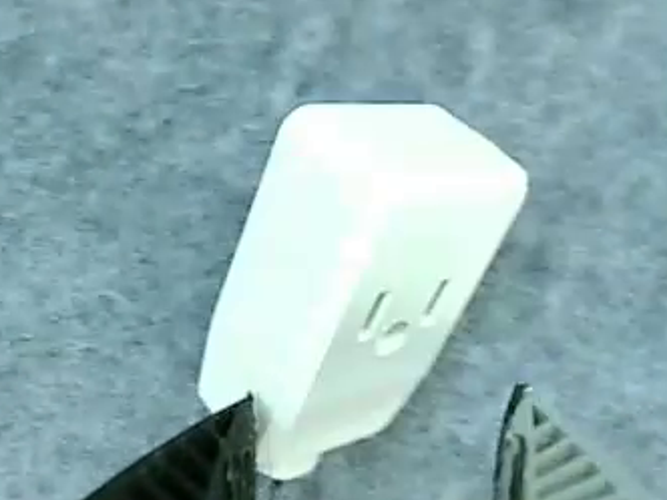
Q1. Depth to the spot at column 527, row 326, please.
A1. About 145 millimeters

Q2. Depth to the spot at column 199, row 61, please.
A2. About 126 millimeters

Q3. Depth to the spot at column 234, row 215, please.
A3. About 137 millimeters

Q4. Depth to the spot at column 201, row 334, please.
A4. About 145 millimeters

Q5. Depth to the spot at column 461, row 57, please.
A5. About 126 millimeters

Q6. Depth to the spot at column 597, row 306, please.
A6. About 143 millimeters

